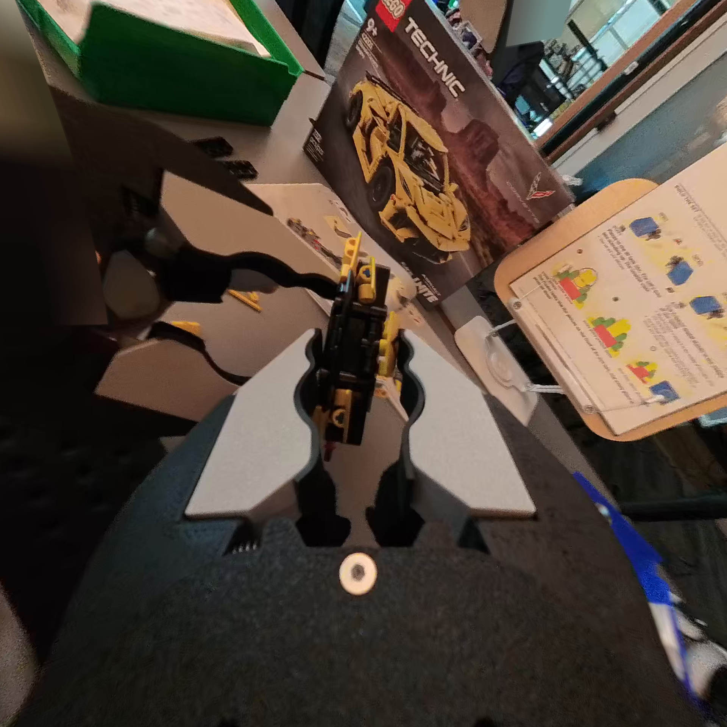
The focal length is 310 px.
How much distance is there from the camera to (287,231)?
0.132 m

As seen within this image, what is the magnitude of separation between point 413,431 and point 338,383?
0.054 m

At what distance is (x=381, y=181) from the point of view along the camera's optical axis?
513mm

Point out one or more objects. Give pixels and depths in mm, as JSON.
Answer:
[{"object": "white table", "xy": [275, 157], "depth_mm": 511}, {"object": "open booklet", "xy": [314, 212], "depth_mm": 508}]

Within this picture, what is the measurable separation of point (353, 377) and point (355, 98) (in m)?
0.547

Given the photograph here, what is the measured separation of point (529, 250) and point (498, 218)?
79mm

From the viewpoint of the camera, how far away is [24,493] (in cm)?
18.9

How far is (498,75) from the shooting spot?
5.417 ft

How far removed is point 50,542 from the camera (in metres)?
0.186

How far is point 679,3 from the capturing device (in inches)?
59.37

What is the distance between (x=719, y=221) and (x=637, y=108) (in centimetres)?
352.6

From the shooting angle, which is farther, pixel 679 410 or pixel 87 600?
pixel 679 410

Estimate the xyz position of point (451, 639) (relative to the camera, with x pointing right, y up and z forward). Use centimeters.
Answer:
(1.2, -3.9, 4.3)

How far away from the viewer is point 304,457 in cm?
7.4

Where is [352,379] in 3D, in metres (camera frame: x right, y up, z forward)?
(-0.005, -0.007, 0.129)

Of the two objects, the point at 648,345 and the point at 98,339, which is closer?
the point at 98,339

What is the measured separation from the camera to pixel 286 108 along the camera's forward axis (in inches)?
23.41

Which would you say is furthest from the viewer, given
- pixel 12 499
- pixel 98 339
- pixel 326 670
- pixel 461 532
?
pixel 12 499
